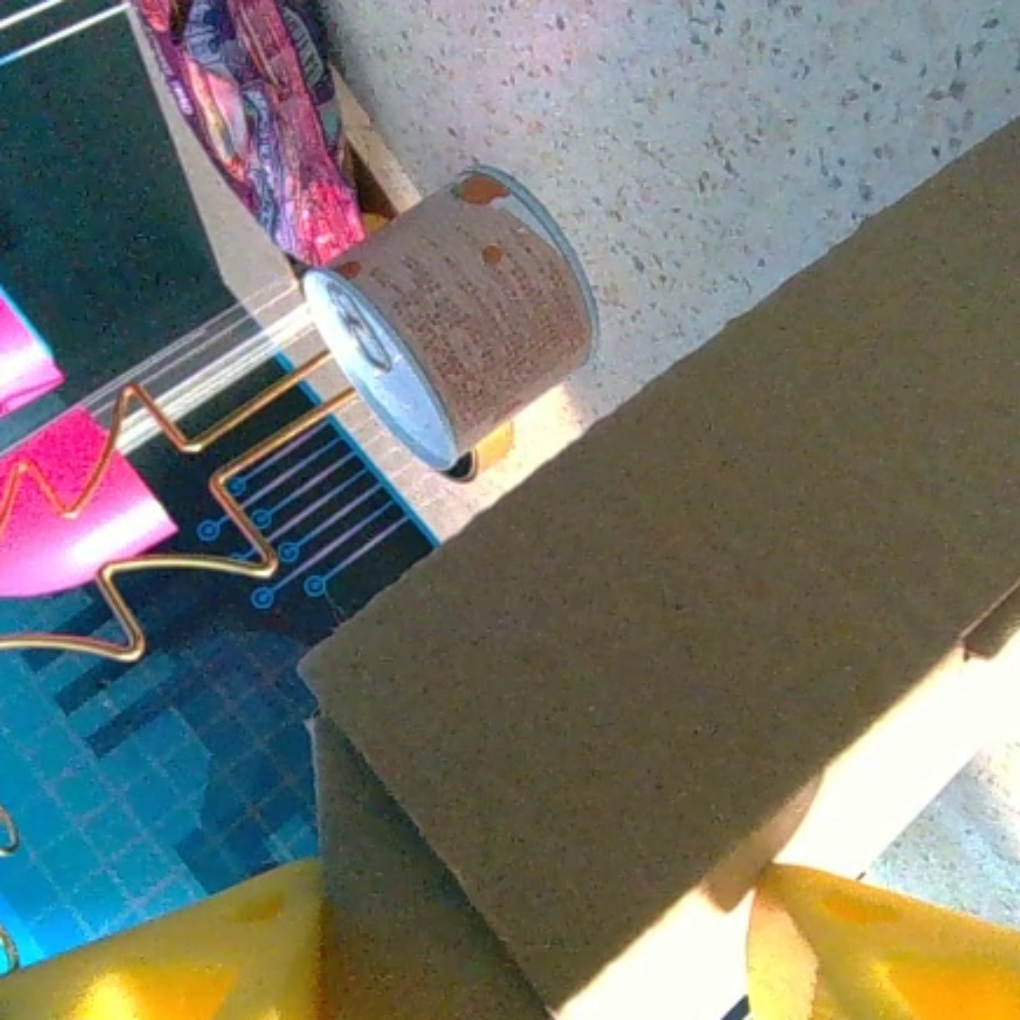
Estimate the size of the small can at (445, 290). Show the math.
True size ~ 6.8 cm
Opposite edges: (398, 215), (519, 407)
Size in the image = sqrt((519 - 398)**2 + (407 - 215)**2) = 227 px
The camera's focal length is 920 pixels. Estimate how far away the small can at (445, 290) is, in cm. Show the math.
Distance from the camera = focal length * true size / size in the image = 920 * 6.8 / 227 = 27.6 cm
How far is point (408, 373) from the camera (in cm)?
27.2
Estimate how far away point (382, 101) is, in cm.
31.2
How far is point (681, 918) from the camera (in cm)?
8.1
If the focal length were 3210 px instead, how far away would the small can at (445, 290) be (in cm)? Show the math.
Distance from the camera = focal length * true size / size in the image = 3210 * 6.8 / 227 = 96.2 cm
